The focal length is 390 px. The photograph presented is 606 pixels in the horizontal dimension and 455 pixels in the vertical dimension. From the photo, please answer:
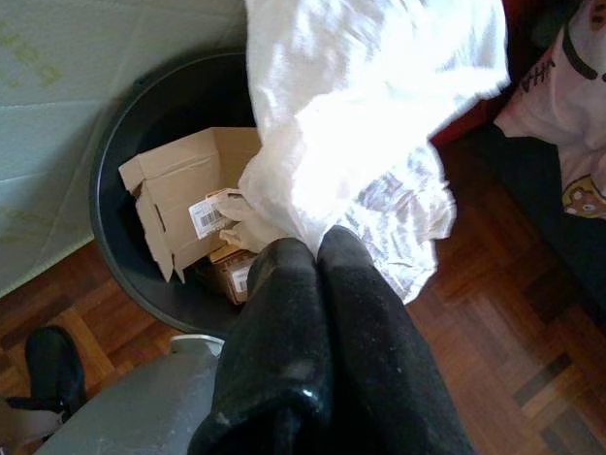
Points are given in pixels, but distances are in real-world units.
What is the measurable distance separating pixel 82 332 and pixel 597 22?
0.799m

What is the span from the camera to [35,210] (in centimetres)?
45.6

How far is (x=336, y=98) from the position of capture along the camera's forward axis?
0.106 meters

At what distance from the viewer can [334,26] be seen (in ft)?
0.357

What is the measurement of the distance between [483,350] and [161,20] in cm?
71.0

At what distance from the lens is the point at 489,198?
0.778 metres

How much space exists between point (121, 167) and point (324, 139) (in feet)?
1.136

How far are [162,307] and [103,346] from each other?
37.2cm

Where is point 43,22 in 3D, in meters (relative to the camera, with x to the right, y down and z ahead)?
(-0.178, -0.140, 0.264)

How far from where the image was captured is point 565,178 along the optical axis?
22.05 inches

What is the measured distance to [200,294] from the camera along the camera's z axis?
434 millimetres

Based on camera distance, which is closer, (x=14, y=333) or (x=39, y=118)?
(x=39, y=118)

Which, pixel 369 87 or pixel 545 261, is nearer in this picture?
pixel 369 87

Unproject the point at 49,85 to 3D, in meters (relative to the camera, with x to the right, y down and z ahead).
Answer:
(-0.206, -0.115, 0.313)

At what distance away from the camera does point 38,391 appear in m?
0.603

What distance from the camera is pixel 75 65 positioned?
0.313 m

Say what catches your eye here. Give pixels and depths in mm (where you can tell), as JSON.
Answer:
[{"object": "tissue", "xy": [372, 140]}, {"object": "bin", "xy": [130, 255], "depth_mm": 376}, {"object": "cardboard box", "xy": [187, 202], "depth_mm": 462}]

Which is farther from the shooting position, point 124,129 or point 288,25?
point 124,129
